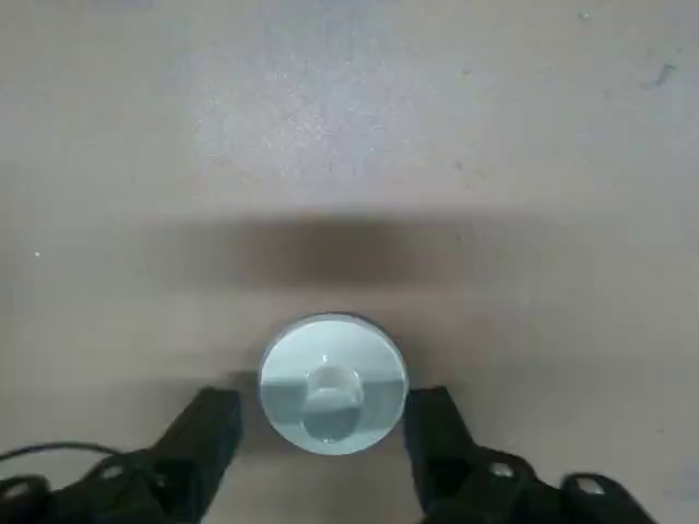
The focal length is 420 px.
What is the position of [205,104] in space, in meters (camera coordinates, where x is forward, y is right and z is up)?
(0.160, -0.056, 0.062)

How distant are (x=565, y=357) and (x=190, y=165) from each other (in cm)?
17.3

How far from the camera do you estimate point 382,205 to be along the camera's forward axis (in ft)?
0.548

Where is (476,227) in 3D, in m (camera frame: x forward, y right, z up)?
(0.169, 0.049, 0.016)

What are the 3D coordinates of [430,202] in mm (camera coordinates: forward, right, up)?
(167, 31, 25)

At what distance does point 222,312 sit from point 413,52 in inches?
4.97

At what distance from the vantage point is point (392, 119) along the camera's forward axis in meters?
0.161

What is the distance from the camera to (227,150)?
0.163 metres

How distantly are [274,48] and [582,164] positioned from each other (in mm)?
126

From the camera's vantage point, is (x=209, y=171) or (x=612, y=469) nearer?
(x=209, y=171)

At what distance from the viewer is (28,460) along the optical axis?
186 millimetres

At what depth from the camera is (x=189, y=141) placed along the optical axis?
162 mm

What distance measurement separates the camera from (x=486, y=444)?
186 millimetres

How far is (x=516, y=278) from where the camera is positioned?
0.566 ft

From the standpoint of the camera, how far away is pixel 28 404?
0.595 ft

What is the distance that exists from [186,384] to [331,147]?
11.7 cm

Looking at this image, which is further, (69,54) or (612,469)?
(612,469)

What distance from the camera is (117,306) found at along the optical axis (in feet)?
0.570

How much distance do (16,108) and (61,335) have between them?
0.091 meters

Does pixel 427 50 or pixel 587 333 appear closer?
pixel 427 50

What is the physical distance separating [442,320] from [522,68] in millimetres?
102
